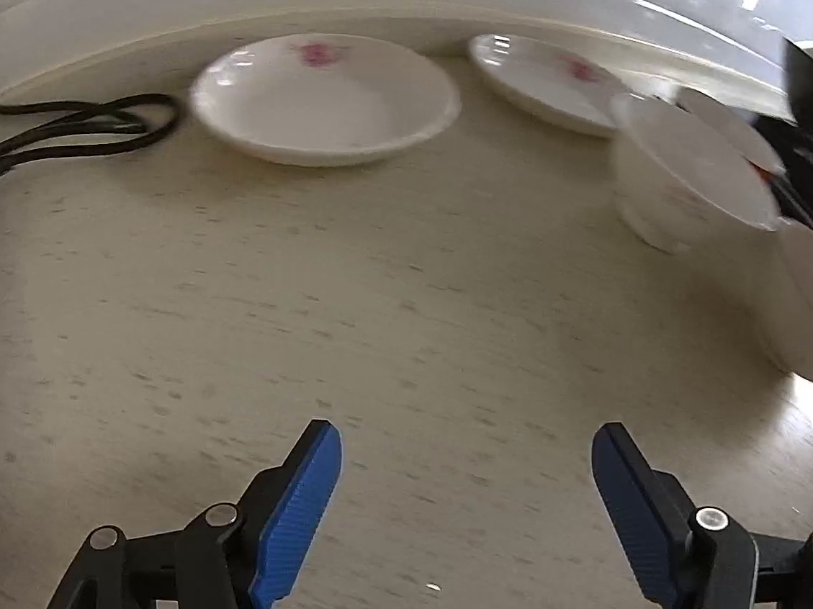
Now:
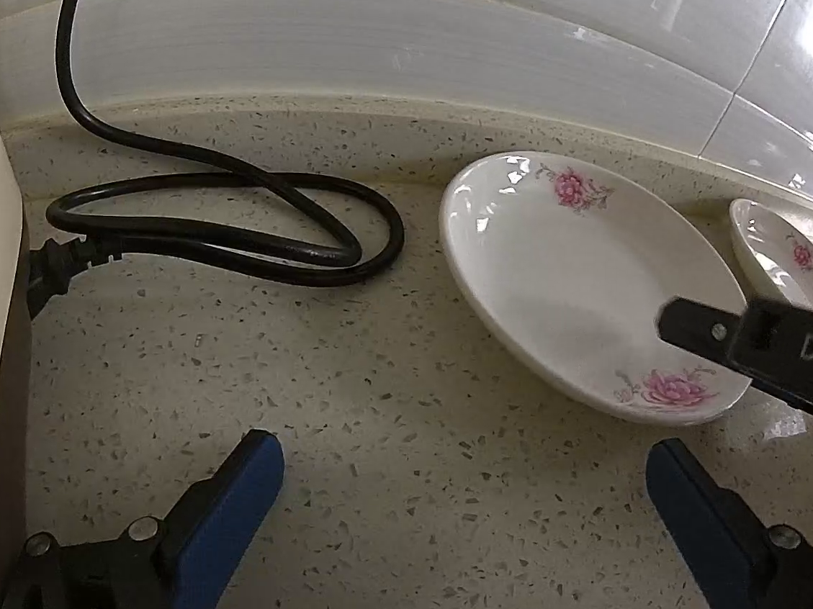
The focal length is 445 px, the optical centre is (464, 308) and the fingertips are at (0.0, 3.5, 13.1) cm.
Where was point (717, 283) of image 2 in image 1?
[433, 92]
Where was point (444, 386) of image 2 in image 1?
[196, 179]
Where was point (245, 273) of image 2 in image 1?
[80, 157]
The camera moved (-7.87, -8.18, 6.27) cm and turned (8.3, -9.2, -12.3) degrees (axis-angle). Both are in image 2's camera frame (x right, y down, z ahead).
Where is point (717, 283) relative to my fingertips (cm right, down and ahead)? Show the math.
Match in image 1: (433, 92)
Lens distortion: too large to triangulate
Depth ≈ 19.4 cm
Right of the camera ≈ 12.5 cm
Down from the camera ≈ -1.3 cm
From the fingertips = (right, down, depth) − fingertips = (12.5, -1.3, 19.4) − (0.0, 3.5, 13.1) = (12.5, -4.8, 6.3) cm
Is that point where the fingertips would close? no
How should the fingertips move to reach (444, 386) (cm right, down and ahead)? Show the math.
Match in image 1: (196, 179)
Lens distortion: too large to triangulate
Depth ≈ 14.2 cm
Right of the camera = (x − centre x) × depth / focal length = (444 − 464) × 14.2 / 445 = -0.6 cm
Down from the camera = (y − centre y) × depth / focal length = (386 − 308) × 14.2 / 445 = 2.5 cm
From the fingertips = (right, down, depth) − fingertips = (-0.6, 2.5, 14.2) − (0.0, 3.5, 13.1) = (-0.6, -1.0, 1.1) cm
Is that point where the fingertips would close? maybe
